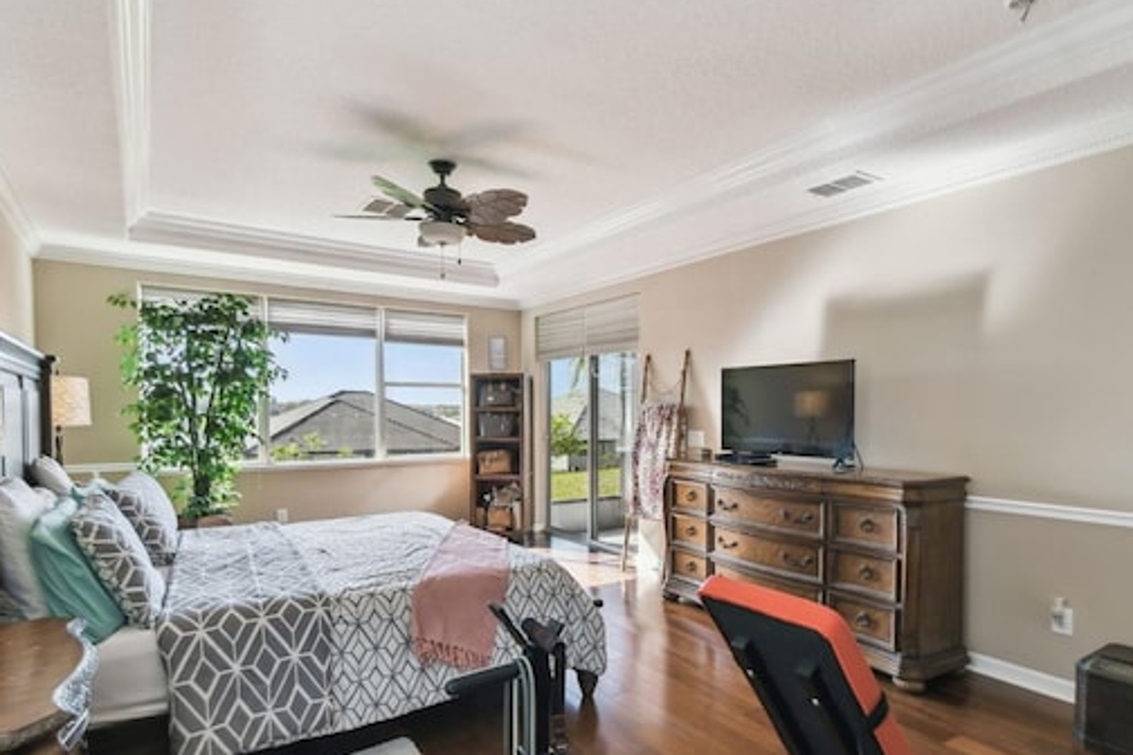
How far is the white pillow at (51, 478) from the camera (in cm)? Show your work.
Edge pixels: (30, 462), (72, 490)
Actual size ~ 24.2 cm
Apparent size = sqrt((72 - 30)**2 + (490 - 462)**2) = 50 px
Focal length ~ 630 px
Depth = focal length * actual size / apparent size = 630 * 24.2 / 50 = 304.9 cm
